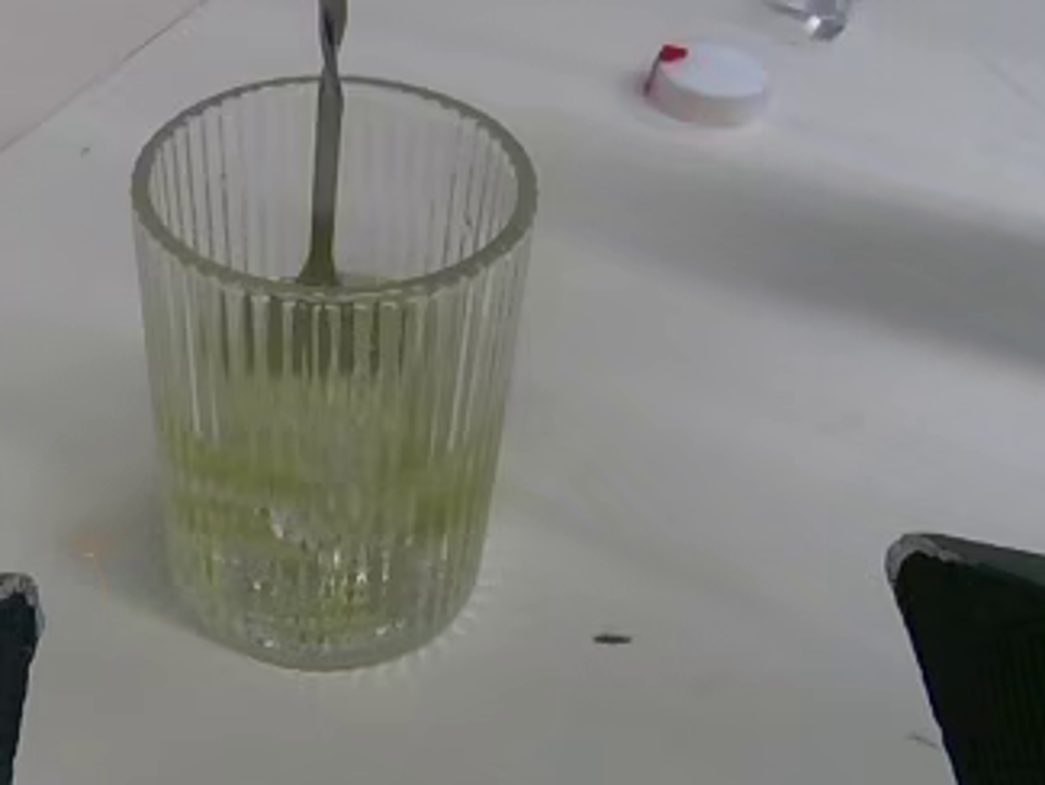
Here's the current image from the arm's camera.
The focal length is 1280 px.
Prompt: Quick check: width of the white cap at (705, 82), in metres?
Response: Maybe 0.038 metres.

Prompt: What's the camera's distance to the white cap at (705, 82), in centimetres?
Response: 40.3 centimetres or so.

